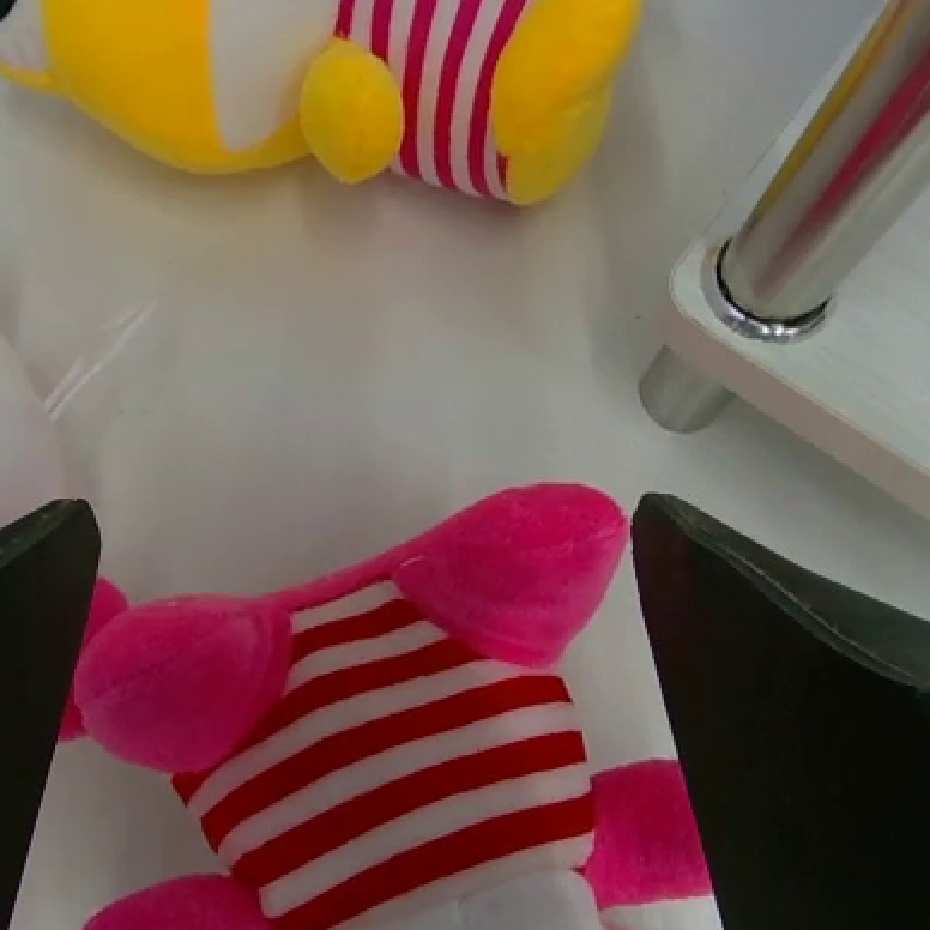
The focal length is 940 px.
- So if I just push forward from here, do I pass within 3 cm of the pink limb at (516, 569)? Yes or no?
- no
- After going 40 cm forward, am I still short of the yellow toy at (224, 5)? Yes or no?
- no
- Estimate the distance between the fingertips and the pink toy at (367, 737). Use cm. Answer in a sentence.
- The distance from the fingertips to the pink toy at (367, 737) is 5 cm.
- How much left-right adjustment before the fingers are lined up with the yellow toy at (224, 5), in cm? Answer in a sentence.
- Measured left/right from the fingertips, the yellow toy at (224, 5) sits 4 cm left.
